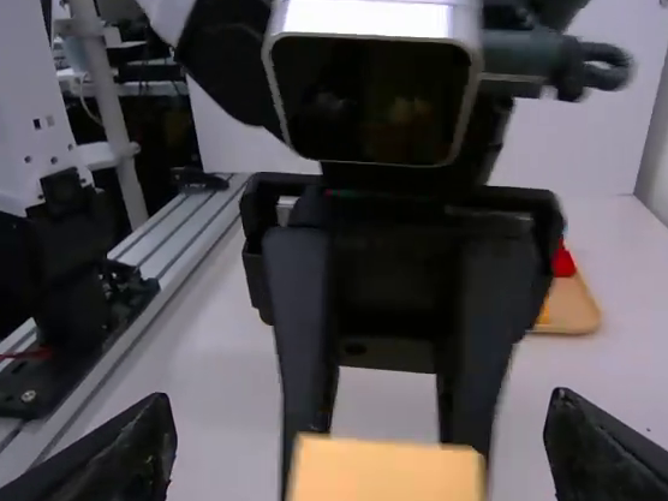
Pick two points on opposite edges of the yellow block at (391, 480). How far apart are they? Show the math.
Actual size ≈ 3.4 cm
Opposite edges: (291, 480), (483, 480)
Apparent size = 483 − 291 = 192 px
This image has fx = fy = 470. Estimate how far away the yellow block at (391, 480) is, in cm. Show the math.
Depth = focal length × actual size ÷ apparent size = 470 × 3.4 ÷ 192 = 8.3 cm
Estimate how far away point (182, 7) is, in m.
0.202
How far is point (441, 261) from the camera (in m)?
0.142
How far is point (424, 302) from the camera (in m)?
0.157
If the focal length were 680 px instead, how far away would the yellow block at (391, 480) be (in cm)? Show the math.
Depth = focal length × actual size ÷ apparent size = 680 × 3.4 ÷ 192 = 12.0 cm
